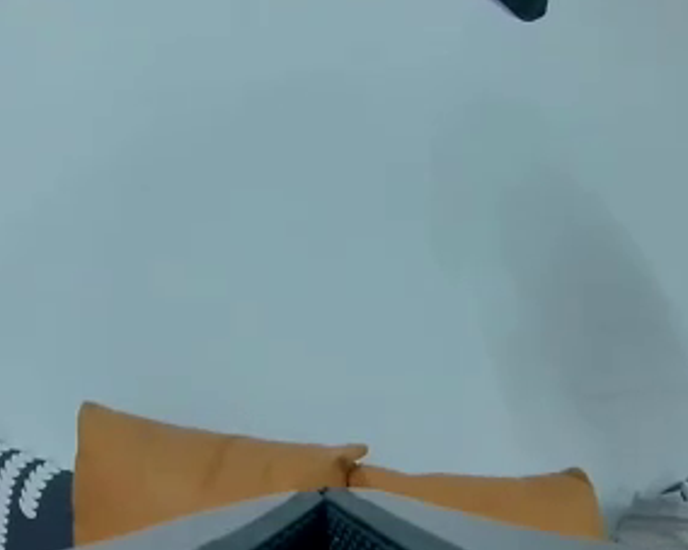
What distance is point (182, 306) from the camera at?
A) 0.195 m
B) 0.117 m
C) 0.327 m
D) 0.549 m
D)
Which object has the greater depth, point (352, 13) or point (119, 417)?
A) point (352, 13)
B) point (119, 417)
A)
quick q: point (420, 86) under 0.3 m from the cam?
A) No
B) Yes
A)
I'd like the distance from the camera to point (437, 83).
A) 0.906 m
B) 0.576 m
B)
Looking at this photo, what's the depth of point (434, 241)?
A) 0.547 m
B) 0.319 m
A)
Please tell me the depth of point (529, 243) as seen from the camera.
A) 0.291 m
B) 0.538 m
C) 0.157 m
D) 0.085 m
B)
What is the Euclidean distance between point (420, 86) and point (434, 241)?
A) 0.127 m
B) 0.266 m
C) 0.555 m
B)
